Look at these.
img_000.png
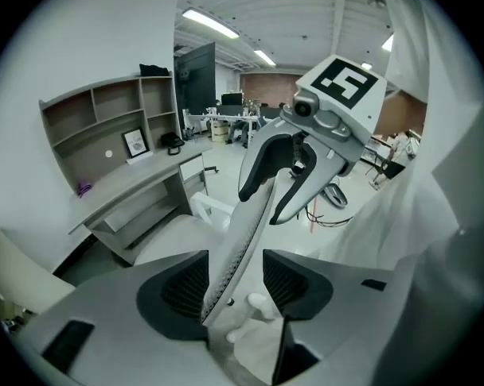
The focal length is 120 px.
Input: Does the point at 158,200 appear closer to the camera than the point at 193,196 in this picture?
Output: no
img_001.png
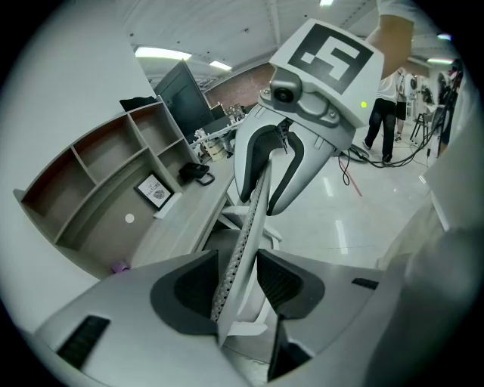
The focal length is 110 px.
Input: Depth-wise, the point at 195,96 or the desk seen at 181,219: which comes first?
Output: the desk seen at 181,219
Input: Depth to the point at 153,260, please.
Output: about 347 millimeters
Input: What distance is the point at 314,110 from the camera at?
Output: about 74 millimeters
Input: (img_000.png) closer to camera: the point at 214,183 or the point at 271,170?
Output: the point at 271,170
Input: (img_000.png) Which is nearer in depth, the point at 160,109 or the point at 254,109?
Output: the point at 160,109
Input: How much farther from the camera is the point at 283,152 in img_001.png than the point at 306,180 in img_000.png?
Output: 1944 millimeters
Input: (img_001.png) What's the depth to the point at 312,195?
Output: about 1079 millimeters
